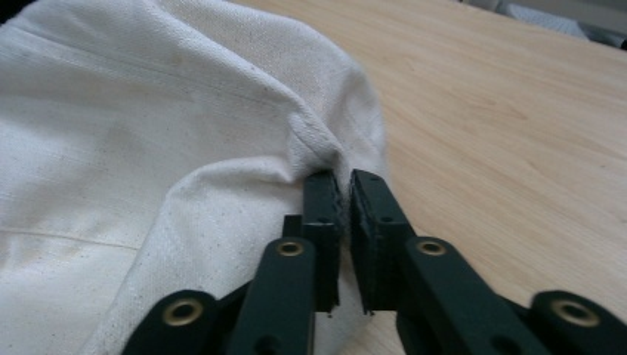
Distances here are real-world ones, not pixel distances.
| point-to-point distance pixel x=490, y=261–pixel x=465, y=159 | 75 mm |
| pixel x=46, y=330 z-depth | 121 mm |
| depth gap pixel x=397, y=130 vs pixel x=490, y=261 | 66 mm |
| pixel x=465, y=159 observed depth | 214 mm |
| line length pixel x=626, y=105 to pixel x=559, y=15 | 1104 mm |
| distant one of pixel x=559, y=15, pixel x=392, y=116 | Pixel x=559, y=15 |
